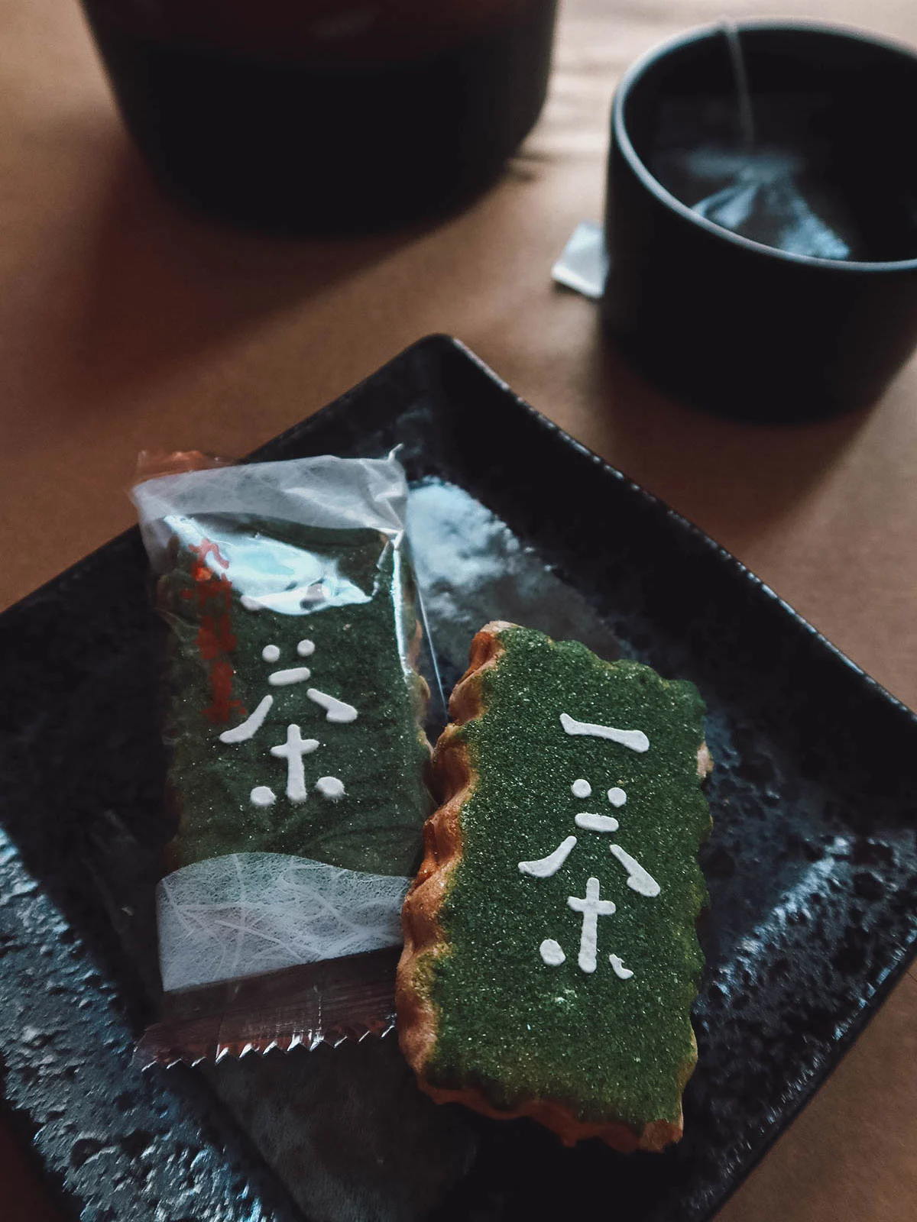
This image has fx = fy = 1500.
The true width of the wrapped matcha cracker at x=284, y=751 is 4.1 cm.
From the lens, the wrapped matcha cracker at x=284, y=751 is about 23.5 cm away.
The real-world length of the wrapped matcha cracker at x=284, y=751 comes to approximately 9.2 cm.
